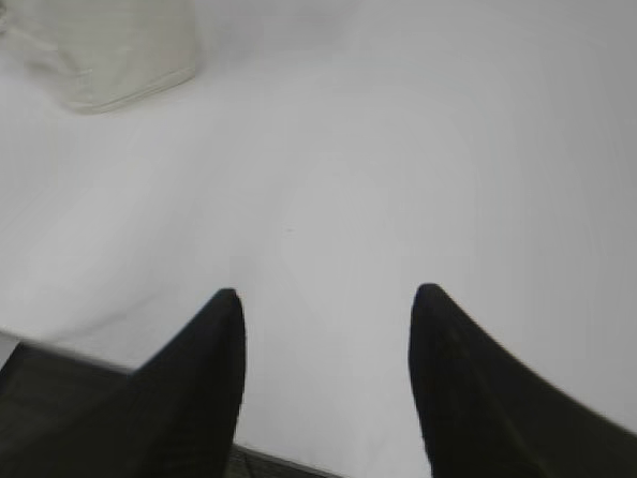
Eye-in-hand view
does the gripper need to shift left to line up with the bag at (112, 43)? Yep.
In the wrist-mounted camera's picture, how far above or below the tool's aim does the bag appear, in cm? Up: 3.1 cm.
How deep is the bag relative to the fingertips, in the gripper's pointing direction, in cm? Approximately 30.7 cm.
